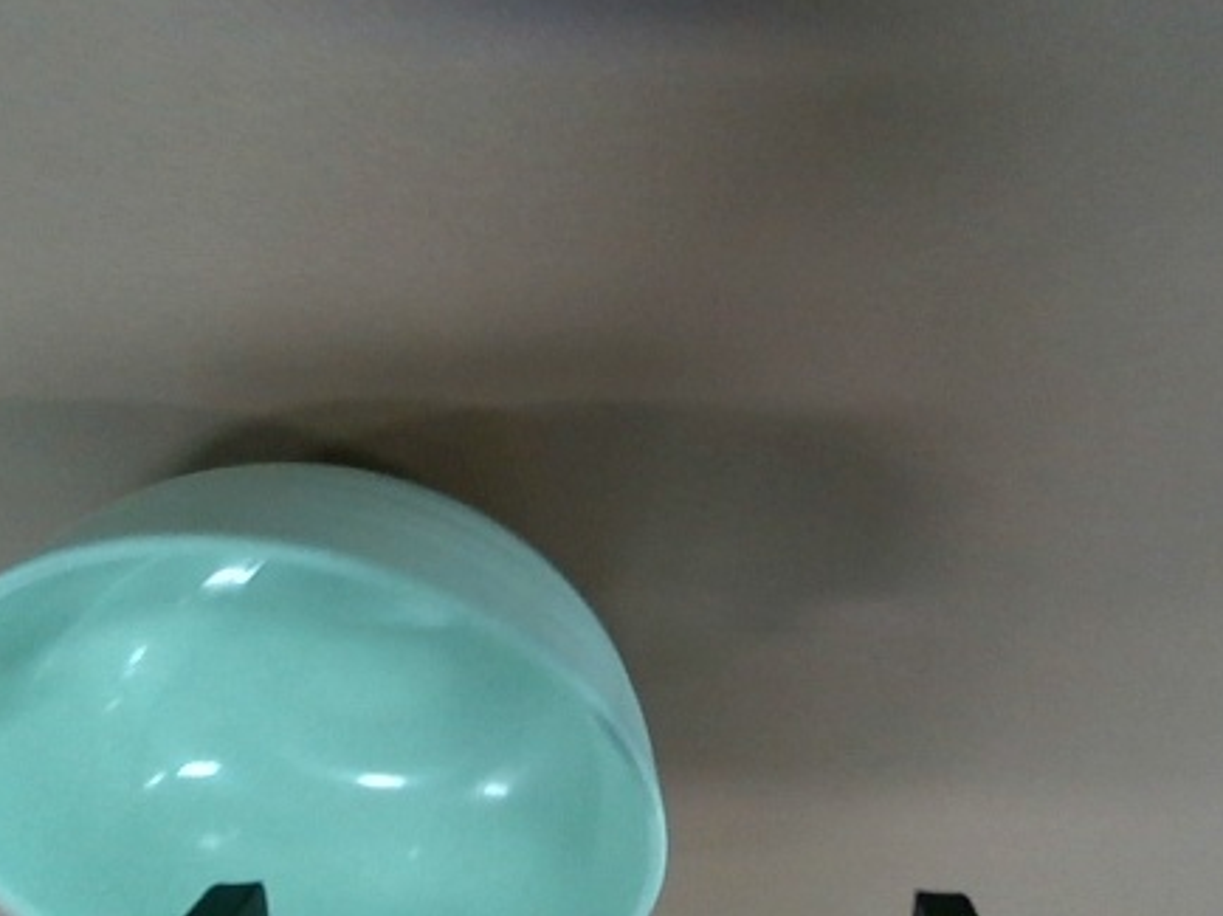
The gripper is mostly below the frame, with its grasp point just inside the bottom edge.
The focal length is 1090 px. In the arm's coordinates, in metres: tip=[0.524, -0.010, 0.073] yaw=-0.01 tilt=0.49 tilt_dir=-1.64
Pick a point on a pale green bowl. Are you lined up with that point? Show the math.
Pale green bowl: pixel (305, 680)
Where the gripper would land: (627, 586)
Error right in the image: about -0.071 m
Error up in the image: about -0.021 m
Image right, in the arm's axes = (cos(yaw), sin(yaw)) = (cos(-0.01), sin(-0.01)) = (1.000, -0.010)
Image up, in the arm's axes = (-sin(yaw), cos(yaw)) = (0.010, 1.000)
Move = error right * image right + error up * image up = -0.071 * (1.000, -0.010) + (-0.021) * (0.010, 1.000) = (-0.071, -0.020) m
New position = tip + move = (0.524, -0.010) + (-0.071, -0.020) = (0.453, -0.030) m
Distance to move = sqrt((-0.071)^2 + (-0.020)^2) = 0.074 m
Lined up (within 0.02 m)? 0.074 >= 0.02, so no
